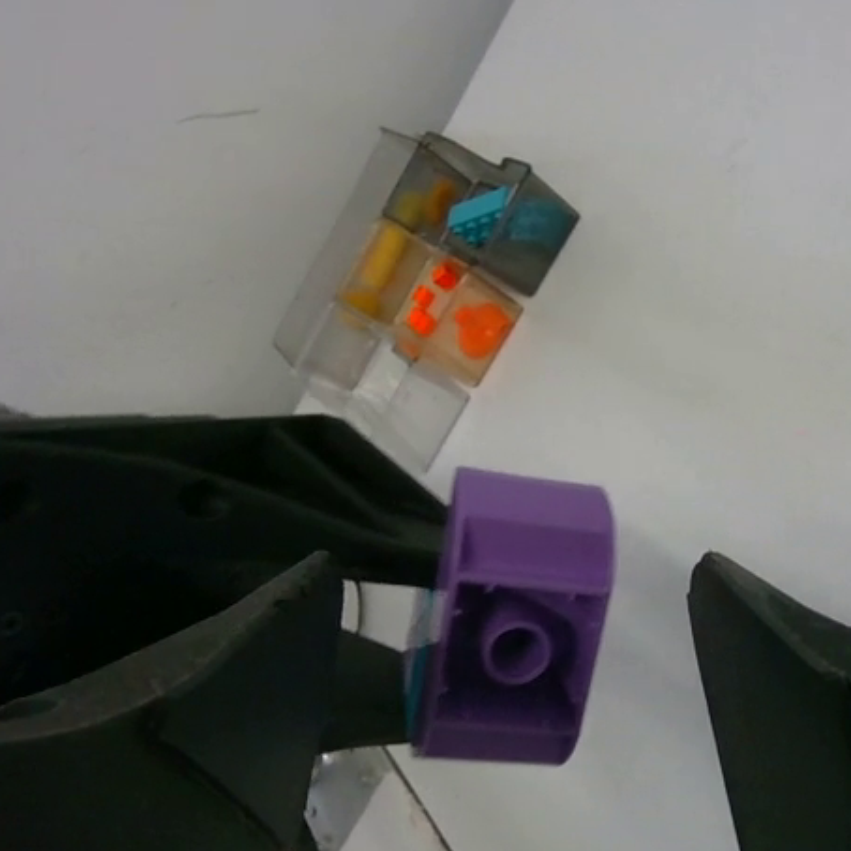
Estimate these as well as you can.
Which of the small purple brick at [508, 628] or the orange stud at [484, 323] could a straight wire from the camera reach only using the longer length? The orange stud
Assuming the orange stud and the small purple brick at [508, 628] were identical in real size, which would cover more pixels, the small purple brick at [508, 628] or the orange stud? The small purple brick
